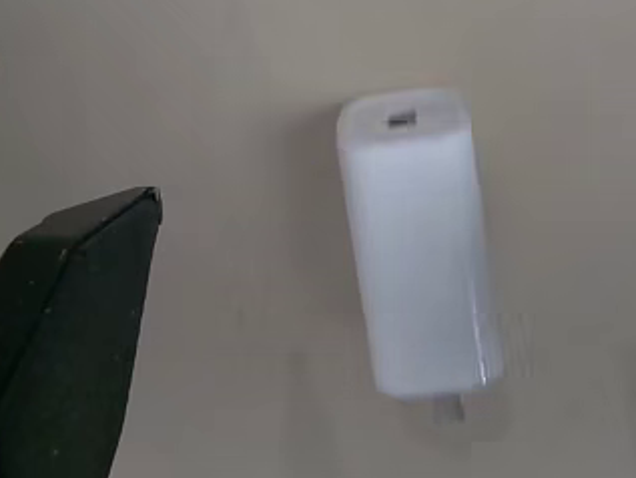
Between the spot at pixel (277,326) and the spot at pixel (534,33), the one closer to the camera is the spot at pixel (534,33).
Between the spot at pixel (295,438) and the spot at pixel (275,197), the one closer to the camera is the spot at pixel (275,197).
The estimated depth of the spot at pixel (512,69) from the camera is 15.1 centimetres.
The vector from the spot at pixel (512,69) to the spot at pixel (277,326) has a length of 7.5 centimetres.
As the crow flies, the spot at pixel (295,438) to the spot at pixel (275,197) is 6.1 centimetres.
Seen from the camera, the spot at pixel (388,105) lies at a depth of 14.6 centimetres.
